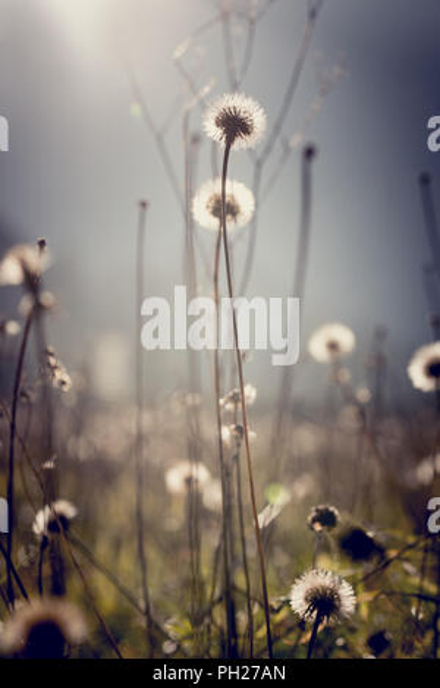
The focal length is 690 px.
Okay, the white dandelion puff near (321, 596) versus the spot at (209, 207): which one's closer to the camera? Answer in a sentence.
It looks like the white dandelion puff near (321, 596) is nearer.

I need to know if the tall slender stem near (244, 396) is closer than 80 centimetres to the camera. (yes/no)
Yes.

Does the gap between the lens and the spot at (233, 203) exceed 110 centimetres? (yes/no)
No.

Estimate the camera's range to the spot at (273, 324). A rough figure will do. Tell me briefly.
Close to 47 centimetres.

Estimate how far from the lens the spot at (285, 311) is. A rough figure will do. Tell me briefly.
Roughly 47 centimetres from the viewpoint.

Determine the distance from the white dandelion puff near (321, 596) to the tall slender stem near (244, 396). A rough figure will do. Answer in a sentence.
I'd say 11 centimetres.

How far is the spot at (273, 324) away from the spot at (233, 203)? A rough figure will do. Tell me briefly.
9 centimetres

